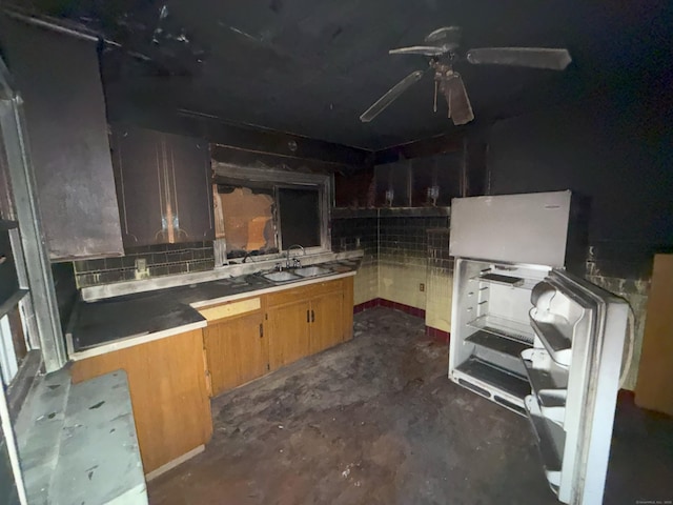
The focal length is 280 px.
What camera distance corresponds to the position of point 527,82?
183 cm

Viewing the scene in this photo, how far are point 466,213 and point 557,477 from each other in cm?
168

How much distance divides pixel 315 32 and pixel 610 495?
2830 millimetres

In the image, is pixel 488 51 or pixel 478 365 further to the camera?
pixel 478 365

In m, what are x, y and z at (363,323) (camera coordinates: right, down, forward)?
(0.37, 0.98, 3.84)

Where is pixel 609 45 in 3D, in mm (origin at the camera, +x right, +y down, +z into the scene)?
(1401, -1061, 1424)

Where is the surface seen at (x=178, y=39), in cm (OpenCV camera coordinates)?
(-76, -102, 133)

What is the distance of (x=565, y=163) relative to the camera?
223 cm

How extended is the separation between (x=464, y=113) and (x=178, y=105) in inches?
79.0

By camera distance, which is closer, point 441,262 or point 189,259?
point 189,259

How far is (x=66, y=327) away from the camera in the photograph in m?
1.44

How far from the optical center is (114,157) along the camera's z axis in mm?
1843

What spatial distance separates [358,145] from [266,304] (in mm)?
2139

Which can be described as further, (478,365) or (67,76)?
(478,365)

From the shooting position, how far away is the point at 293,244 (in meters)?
3.44

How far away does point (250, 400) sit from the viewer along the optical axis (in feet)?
7.57

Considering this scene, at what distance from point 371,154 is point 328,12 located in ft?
8.09

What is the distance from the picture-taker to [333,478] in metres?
1.63

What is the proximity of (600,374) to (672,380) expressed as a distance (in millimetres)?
1634

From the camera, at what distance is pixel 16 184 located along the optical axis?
1068 millimetres

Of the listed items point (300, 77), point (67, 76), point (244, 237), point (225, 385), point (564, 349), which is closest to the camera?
point (67, 76)

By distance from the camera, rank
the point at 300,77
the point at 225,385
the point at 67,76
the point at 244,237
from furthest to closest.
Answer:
1. the point at 244,237
2. the point at 225,385
3. the point at 300,77
4. the point at 67,76

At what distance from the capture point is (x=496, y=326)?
8.39 feet
